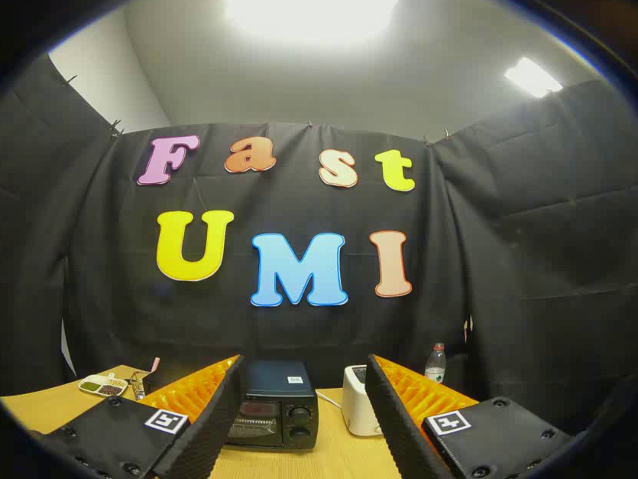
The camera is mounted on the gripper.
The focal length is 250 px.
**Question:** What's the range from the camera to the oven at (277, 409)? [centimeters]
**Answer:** 31.0 centimeters.

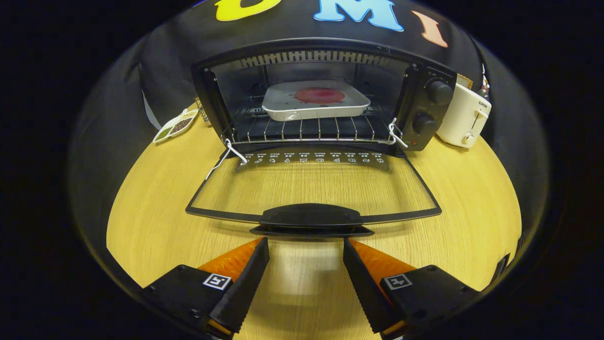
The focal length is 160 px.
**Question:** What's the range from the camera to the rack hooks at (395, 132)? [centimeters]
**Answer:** 19.7 centimeters.

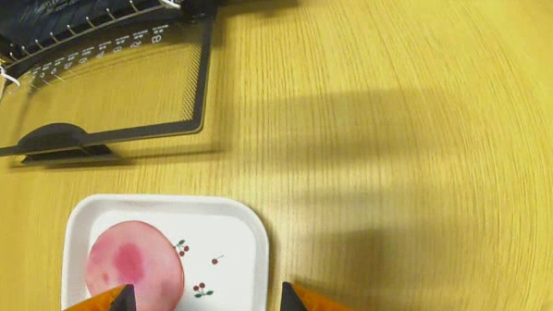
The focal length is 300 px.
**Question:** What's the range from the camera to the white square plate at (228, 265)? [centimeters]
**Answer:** 16.9 centimeters.

